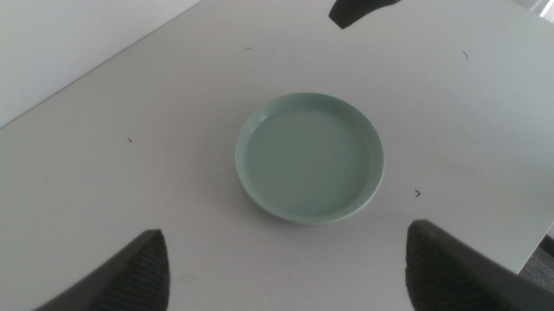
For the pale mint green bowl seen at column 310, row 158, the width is 18.5cm.
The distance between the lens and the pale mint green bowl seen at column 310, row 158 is 52.5cm.
